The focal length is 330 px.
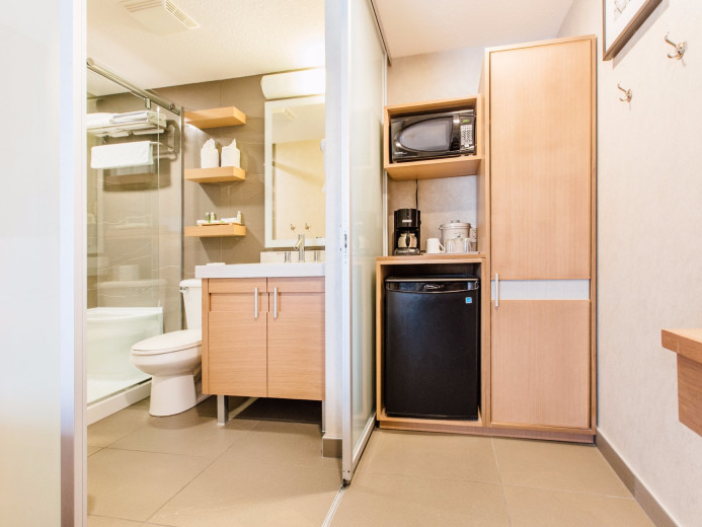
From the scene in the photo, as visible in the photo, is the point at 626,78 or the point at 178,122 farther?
the point at 178,122

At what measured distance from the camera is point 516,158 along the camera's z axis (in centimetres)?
184

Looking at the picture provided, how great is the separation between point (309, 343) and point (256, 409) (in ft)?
2.67

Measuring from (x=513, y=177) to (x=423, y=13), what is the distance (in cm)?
124

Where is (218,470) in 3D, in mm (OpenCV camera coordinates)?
(-629, 984, 1585)

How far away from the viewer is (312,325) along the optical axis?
6.19 feet

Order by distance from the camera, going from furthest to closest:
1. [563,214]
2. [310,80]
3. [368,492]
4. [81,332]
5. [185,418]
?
[310,80] → [185,418] → [563,214] → [368,492] → [81,332]

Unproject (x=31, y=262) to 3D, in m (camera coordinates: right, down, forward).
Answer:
(-0.64, 0.00, 0.68)

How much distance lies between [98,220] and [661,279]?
345 cm

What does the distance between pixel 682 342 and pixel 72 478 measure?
3.81 feet

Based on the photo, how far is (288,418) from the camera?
2.17 meters

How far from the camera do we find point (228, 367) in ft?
6.47

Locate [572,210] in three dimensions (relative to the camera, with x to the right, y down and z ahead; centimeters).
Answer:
(119, -29, 177)

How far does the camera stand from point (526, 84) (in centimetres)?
182

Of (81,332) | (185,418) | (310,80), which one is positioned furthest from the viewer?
(310,80)

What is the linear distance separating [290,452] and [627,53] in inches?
96.4

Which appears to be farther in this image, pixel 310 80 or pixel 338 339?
pixel 310 80

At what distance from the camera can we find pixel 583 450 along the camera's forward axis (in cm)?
171

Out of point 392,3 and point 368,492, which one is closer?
point 368,492

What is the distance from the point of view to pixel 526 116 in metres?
1.83

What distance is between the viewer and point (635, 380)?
53.4 inches

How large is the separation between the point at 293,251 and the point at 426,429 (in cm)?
151

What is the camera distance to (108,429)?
204cm
